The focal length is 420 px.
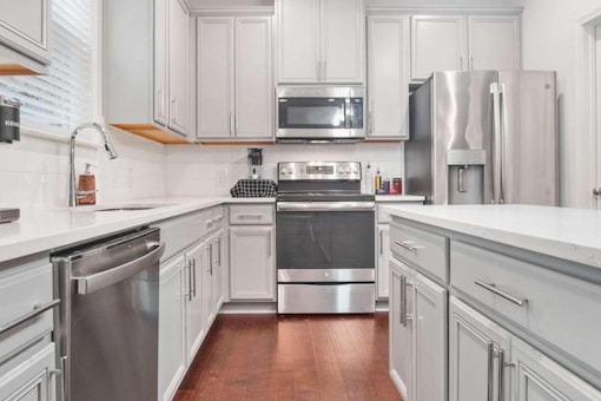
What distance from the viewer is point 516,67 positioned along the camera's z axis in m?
3.67

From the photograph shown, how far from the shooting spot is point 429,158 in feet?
10.7

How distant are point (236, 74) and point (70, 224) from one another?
275cm

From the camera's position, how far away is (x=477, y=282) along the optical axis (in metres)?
1.09

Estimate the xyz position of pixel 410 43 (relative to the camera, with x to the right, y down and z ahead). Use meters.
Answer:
(0.96, -1.38, 3.64)

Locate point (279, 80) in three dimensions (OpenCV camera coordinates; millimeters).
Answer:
(-175, -1010, 3493)

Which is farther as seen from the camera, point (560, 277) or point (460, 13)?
point (460, 13)

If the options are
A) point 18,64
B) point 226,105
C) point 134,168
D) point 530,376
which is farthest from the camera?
point 226,105

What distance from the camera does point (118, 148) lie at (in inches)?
108

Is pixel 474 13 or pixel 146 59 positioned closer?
pixel 146 59

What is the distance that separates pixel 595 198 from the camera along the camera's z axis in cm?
292

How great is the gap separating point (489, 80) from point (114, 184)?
2.77 meters

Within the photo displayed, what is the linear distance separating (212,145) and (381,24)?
1.86 m

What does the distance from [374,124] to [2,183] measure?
2.78m

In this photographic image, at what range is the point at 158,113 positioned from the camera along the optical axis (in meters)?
2.62

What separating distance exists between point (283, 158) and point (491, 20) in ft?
7.21

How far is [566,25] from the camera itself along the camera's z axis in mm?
3104

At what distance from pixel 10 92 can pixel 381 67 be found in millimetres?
2818

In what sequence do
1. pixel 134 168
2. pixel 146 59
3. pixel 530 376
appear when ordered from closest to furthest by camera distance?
1. pixel 530 376
2. pixel 146 59
3. pixel 134 168

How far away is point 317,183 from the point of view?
3802mm

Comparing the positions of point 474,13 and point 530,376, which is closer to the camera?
point 530,376

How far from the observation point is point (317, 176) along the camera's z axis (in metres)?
3.77

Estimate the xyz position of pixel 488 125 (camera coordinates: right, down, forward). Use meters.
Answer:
(1.42, -0.57, 3.15)
